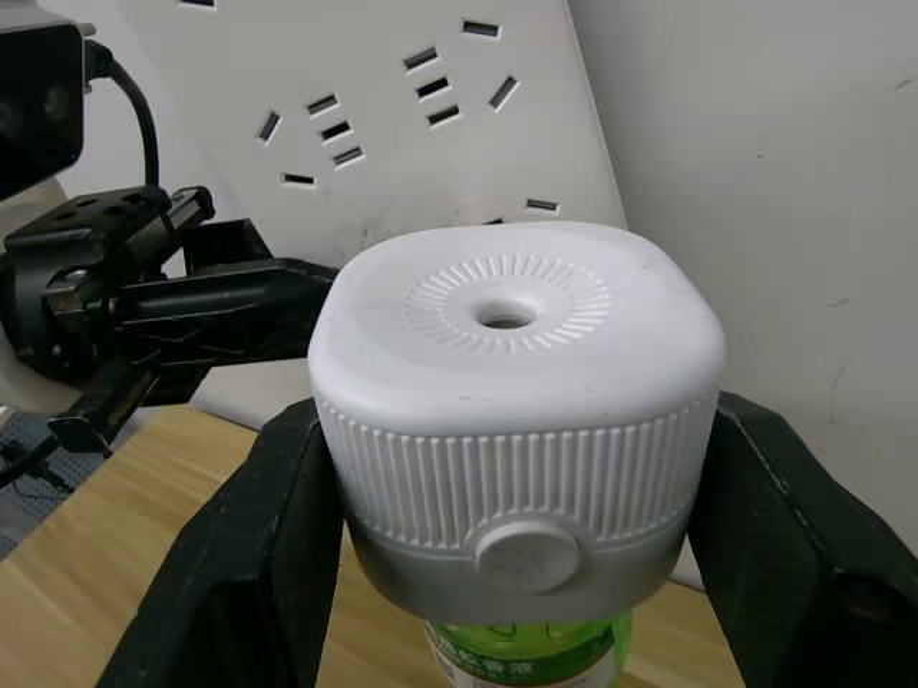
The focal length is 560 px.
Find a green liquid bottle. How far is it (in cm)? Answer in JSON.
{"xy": [552, 655], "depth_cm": 8.9}
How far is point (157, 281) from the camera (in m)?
0.146
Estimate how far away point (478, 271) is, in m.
0.093
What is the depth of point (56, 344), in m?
0.133
